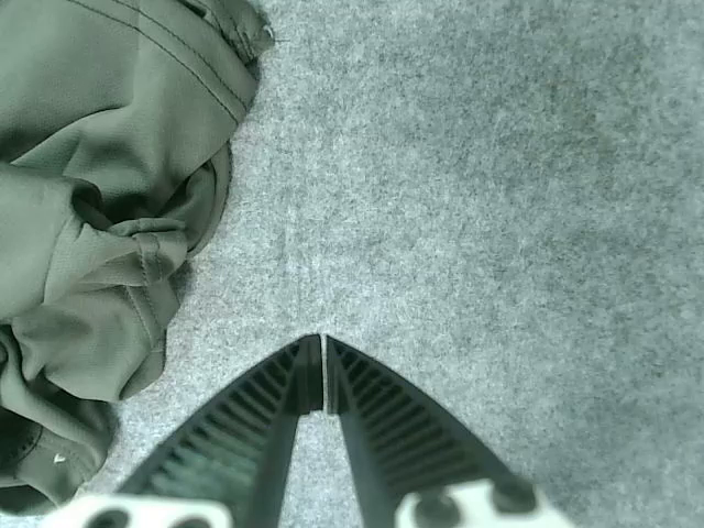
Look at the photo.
Operator: what depth is the crumpled olive shirt at (99, 199) at
Report lengths in centimetres. Roughly is fine. Answer in JSON.
Robot: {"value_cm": 18}
Operator: Let me check the distance from the spot at (499, 325) to the crumpled olive shirt at (99, 199). Report lengths in centimetres. Roughly is fine. Answer in JSON.
Robot: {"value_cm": 17}
Operator: What's the camera depth reading for the spot at (262, 316) in centimetres? Roughly is fine. Answer in JSON.
Robot: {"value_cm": 22}
